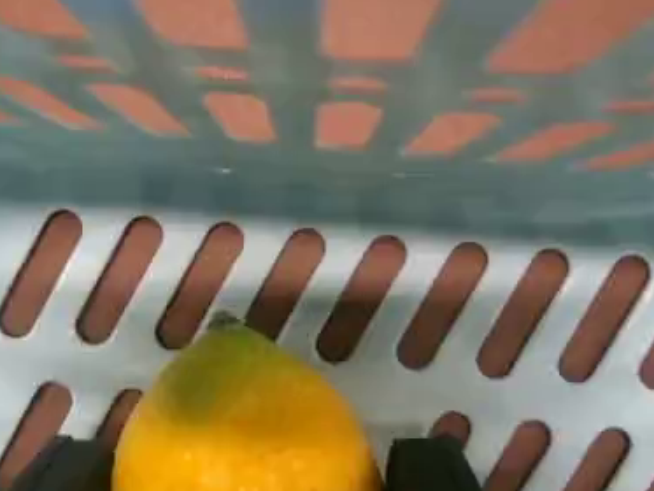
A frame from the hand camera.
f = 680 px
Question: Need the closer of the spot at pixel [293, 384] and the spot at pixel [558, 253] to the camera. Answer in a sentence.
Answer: Of the two, the spot at pixel [293, 384] and the spot at pixel [558, 253], the one nearest the camera is the spot at pixel [293, 384].

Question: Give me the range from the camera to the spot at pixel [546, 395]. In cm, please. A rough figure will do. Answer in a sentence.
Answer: The spot at pixel [546, 395] is at a depth of 18 centimeters.

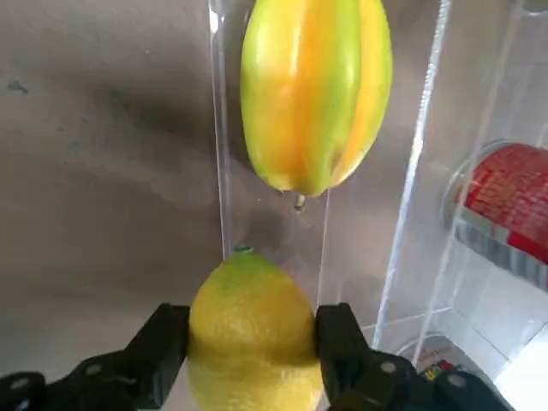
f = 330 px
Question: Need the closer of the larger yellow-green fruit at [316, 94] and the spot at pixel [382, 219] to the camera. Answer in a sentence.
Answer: Of the two, the larger yellow-green fruit at [316, 94] and the spot at pixel [382, 219], the one nearest the camera is the larger yellow-green fruit at [316, 94].

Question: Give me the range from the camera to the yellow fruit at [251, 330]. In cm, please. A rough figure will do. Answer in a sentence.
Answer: The yellow fruit at [251, 330] is at a depth of 12 centimeters.

